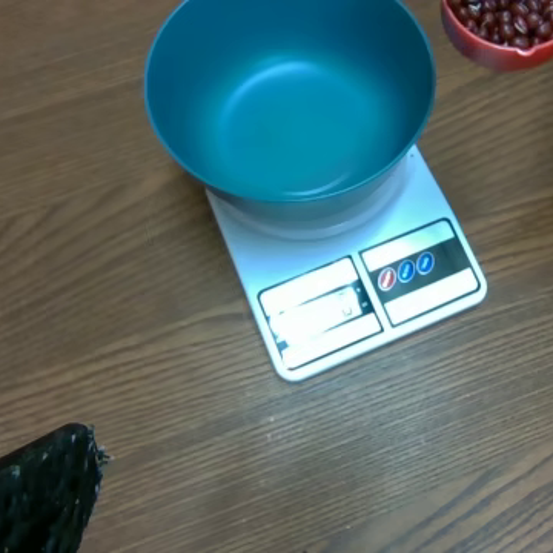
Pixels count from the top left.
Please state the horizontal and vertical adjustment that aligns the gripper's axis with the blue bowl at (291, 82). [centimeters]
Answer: To line the gripper up with the blue bowl at (291, 82) in its own frame, it should move 3.6 cm left and 4.2 cm up.
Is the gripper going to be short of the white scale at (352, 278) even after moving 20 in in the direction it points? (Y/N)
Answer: N
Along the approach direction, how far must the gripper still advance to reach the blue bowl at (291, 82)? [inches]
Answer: 12.0 in ahead.
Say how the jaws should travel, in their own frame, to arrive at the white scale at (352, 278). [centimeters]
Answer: It's 0.7 cm right, 7.4 cm down and 22.6 cm forward.
